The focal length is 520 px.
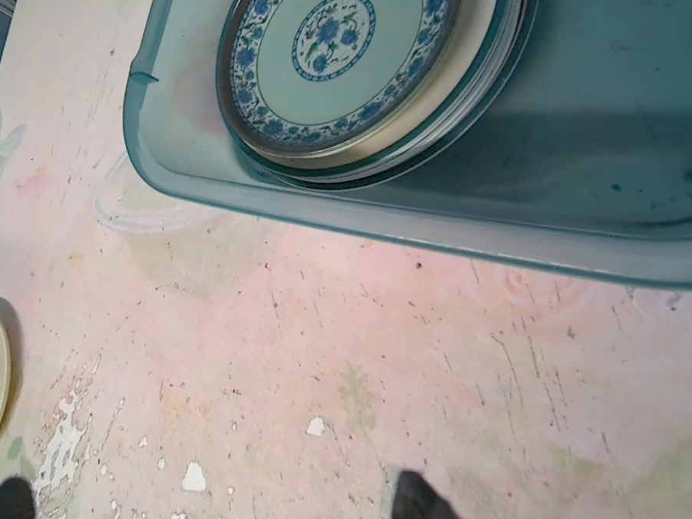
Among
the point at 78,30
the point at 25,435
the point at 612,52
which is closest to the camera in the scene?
the point at 612,52

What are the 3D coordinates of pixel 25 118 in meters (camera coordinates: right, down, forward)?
(-0.389, -0.159, 0.551)

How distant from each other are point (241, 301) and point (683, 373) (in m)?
0.23

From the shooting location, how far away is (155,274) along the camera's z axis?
405 mm

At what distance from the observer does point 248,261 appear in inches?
14.51

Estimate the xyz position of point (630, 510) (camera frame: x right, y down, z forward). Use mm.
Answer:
(108, 93, 267)

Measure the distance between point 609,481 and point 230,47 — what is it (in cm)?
29.3

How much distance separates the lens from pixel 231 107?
1.073ft

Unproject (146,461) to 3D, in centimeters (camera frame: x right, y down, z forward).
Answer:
(-14.7, 14.0, 37.6)

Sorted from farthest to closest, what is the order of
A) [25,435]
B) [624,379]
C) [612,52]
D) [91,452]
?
[25,435] → [91,452] → [612,52] → [624,379]

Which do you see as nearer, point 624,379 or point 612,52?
point 624,379

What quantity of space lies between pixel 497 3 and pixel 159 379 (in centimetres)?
31.3

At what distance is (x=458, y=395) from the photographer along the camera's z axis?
11.81 inches

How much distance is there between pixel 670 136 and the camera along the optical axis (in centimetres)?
28.1

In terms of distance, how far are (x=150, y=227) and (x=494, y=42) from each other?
282mm

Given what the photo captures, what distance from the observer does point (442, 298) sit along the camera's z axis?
0.31 meters

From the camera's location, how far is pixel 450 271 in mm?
313

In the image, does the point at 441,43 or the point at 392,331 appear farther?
the point at 392,331

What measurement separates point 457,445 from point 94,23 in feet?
1.70

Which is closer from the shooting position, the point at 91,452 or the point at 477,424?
the point at 477,424

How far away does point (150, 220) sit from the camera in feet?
1.37

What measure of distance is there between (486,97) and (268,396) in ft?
0.68

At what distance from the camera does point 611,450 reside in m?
0.27
